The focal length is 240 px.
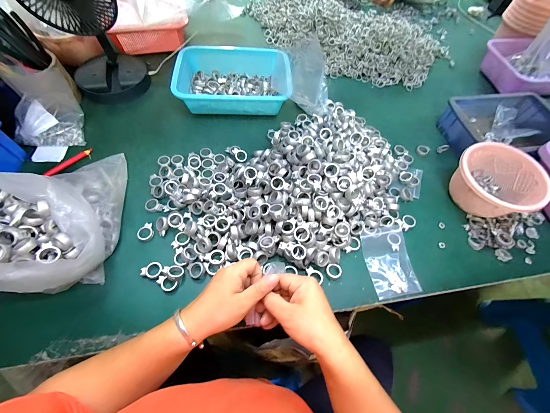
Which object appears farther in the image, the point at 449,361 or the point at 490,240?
the point at 449,361

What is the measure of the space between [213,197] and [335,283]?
0.267 m

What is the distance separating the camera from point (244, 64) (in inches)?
25.66

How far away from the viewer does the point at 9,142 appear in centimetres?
44.7

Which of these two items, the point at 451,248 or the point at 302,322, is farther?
the point at 451,248

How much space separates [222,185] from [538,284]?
4.761 ft

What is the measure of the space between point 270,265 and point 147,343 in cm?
19.4

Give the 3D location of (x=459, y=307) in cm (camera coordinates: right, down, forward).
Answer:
(78.8, 42.8, 102.7)

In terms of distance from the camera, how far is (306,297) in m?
0.278

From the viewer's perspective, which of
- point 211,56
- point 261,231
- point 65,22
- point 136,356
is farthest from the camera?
point 211,56

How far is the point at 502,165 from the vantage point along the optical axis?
494 mm

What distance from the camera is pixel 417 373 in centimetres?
99.1

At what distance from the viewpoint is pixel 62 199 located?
359 mm

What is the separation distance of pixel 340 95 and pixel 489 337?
112.3 cm

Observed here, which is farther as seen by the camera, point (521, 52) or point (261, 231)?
point (521, 52)

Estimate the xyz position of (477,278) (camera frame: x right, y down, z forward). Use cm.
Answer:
(36.3, 13.0, 43.3)

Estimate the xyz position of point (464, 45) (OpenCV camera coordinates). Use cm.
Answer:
(62.9, -53.6, 80.2)

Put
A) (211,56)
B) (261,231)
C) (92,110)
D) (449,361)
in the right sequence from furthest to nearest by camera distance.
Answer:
(449,361)
(211,56)
(92,110)
(261,231)

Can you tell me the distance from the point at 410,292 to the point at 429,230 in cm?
13.5

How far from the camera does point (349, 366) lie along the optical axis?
0.843 feet

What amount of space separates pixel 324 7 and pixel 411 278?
2.465 ft

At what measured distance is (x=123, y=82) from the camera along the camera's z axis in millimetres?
581

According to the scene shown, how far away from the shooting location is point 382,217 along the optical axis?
0.466 m
